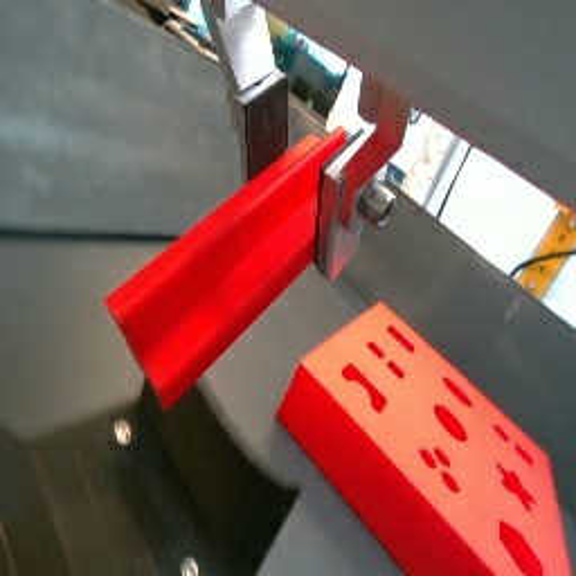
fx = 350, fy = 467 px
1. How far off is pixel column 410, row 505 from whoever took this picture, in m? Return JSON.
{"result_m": 0.253}
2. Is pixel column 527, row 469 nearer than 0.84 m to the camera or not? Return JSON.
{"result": true}
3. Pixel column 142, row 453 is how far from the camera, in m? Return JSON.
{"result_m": 0.218}
